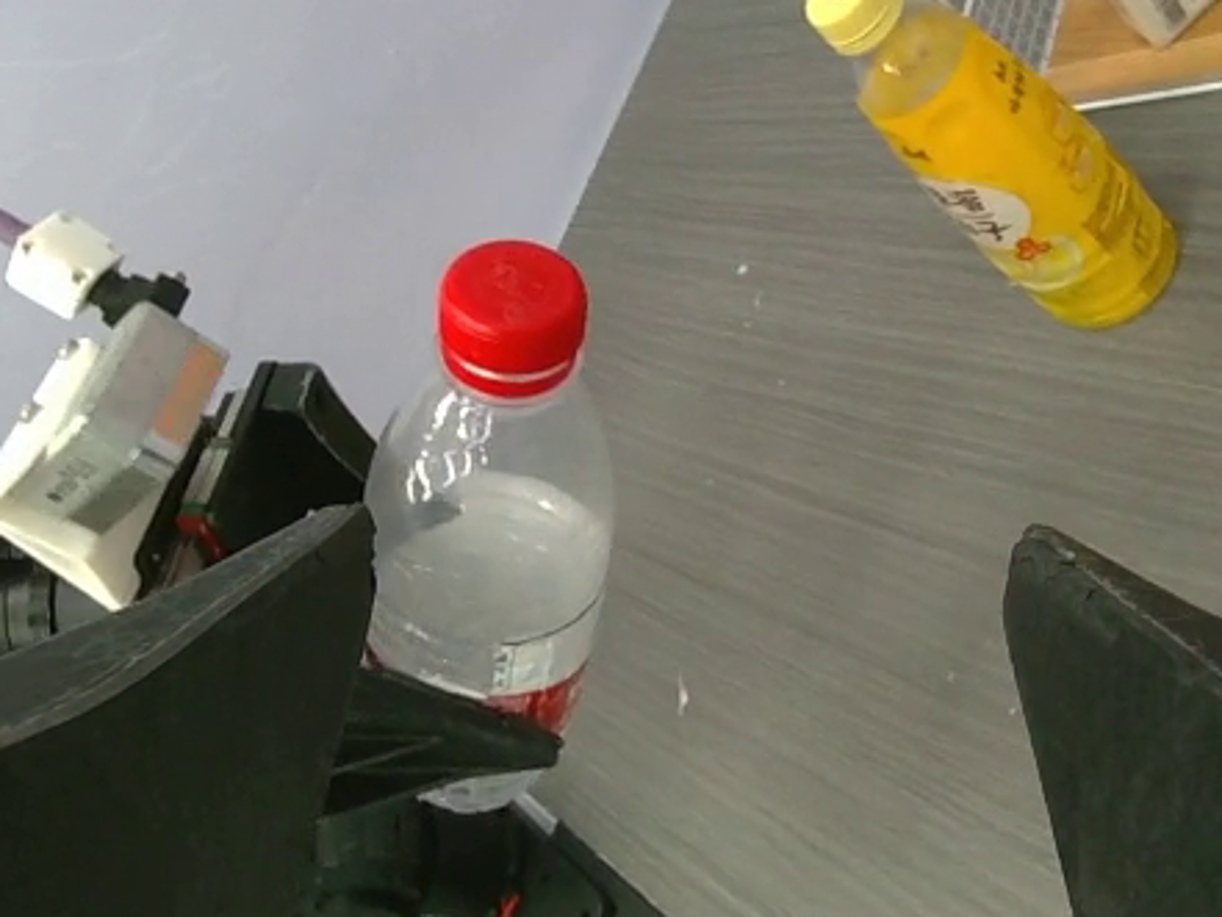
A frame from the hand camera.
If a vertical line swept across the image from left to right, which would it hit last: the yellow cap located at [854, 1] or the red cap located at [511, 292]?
the yellow cap
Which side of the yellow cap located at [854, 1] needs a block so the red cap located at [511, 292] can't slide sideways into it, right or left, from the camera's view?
left
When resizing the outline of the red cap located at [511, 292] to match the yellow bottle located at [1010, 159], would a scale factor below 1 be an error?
yes
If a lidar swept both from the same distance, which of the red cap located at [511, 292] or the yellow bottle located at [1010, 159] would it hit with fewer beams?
the red cap
